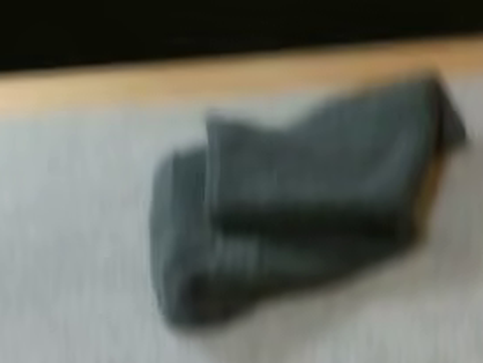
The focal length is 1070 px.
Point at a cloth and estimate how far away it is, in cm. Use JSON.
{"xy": [263, 212], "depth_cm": 54.1}
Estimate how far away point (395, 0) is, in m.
1.00
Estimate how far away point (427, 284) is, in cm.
51.0
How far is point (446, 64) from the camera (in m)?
0.66
